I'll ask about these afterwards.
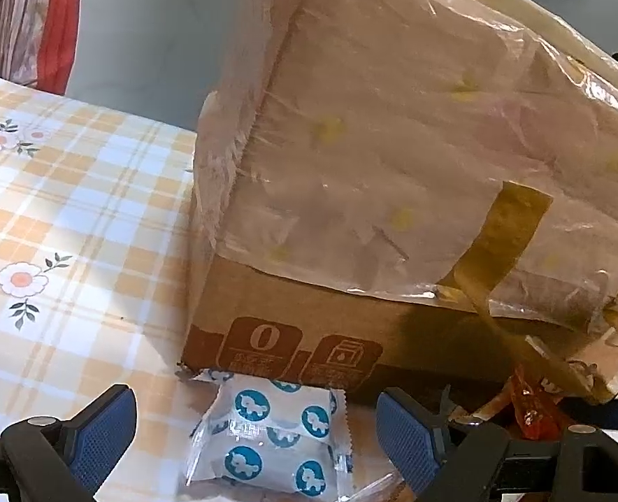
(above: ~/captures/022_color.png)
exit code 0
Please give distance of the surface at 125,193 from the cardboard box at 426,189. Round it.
It's about 26 centimetres.

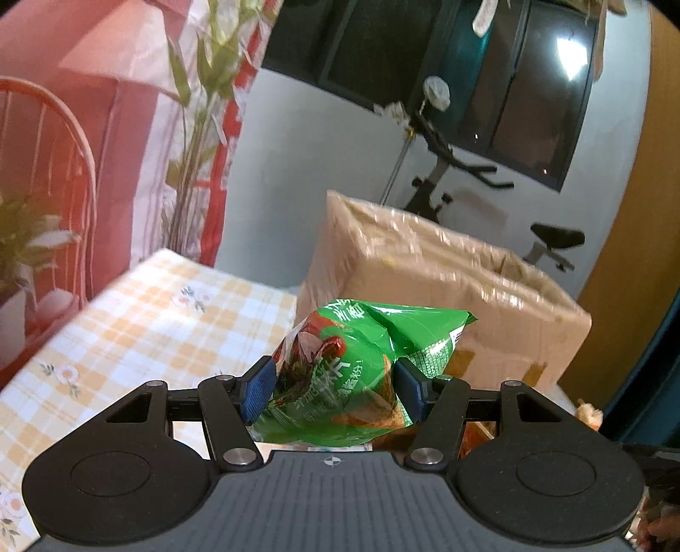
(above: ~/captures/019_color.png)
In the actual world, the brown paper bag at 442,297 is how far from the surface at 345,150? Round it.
About 137 centimetres.

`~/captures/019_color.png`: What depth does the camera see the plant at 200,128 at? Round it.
It's about 57 centimetres away.

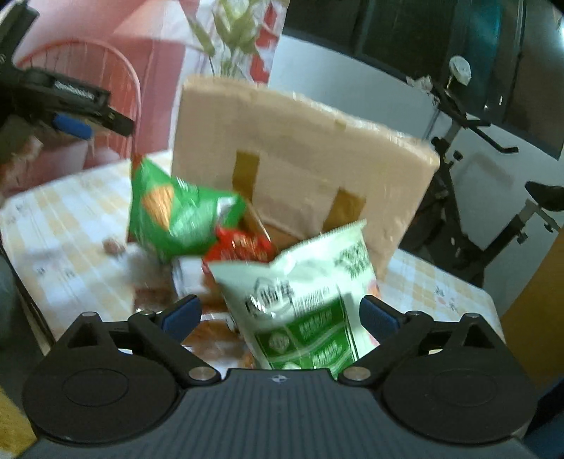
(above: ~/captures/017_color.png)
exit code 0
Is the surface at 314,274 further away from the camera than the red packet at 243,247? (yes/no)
no

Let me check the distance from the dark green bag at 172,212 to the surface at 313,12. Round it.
150 centimetres

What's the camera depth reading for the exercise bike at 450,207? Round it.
Looks like 109 centimetres.

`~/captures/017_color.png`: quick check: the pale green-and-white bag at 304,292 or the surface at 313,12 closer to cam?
The pale green-and-white bag at 304,292 is closest.

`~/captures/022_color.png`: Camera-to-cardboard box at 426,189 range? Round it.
Approximately 21 centimetres.

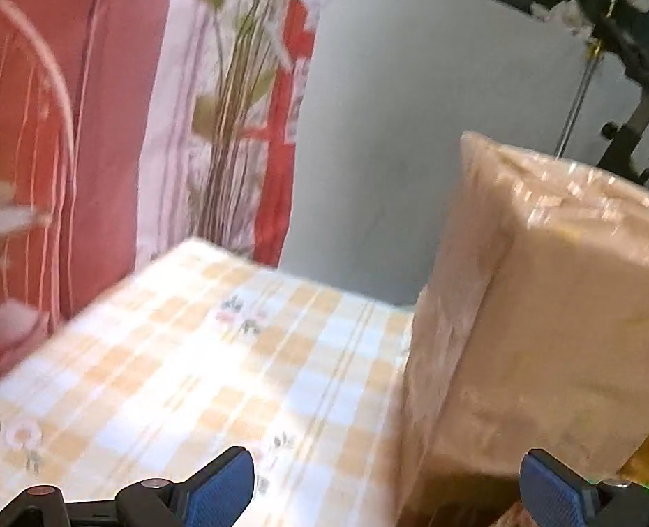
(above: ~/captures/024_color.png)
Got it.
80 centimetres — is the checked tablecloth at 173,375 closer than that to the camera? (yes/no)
yes

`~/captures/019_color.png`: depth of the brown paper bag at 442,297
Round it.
Somewhere near 23 centimetres.

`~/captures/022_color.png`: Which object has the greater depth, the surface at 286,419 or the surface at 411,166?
The surface at 286,419 is further.

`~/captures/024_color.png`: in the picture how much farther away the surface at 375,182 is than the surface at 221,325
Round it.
My estimate is 89 centimetres.

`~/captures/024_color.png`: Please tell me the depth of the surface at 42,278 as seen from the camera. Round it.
About 45 centimetres.

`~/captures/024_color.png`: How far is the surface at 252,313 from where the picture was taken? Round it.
Depth: 51 centimetres.

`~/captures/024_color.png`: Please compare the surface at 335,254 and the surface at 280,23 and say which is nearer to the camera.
That would be the surface at 280,23.

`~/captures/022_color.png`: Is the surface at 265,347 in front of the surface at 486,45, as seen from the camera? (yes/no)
no

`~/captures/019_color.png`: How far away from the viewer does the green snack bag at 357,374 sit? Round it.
I'd say 12 centimetres.

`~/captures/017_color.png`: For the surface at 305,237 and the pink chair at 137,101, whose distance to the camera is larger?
The pink chair at 137,101 is the farther one.

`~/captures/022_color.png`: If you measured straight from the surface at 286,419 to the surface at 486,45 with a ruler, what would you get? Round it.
They're about 18 centimetres apart.

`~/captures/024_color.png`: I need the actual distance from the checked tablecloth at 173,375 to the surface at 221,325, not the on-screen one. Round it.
About 9 centimetres.

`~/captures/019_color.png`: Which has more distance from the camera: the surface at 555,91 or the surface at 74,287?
Probably the surface at 555,91.

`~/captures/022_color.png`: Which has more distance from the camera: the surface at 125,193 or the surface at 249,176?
The surface at 125,193 is farther.

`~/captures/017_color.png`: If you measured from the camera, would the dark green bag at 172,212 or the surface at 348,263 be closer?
The surface at 348,263.

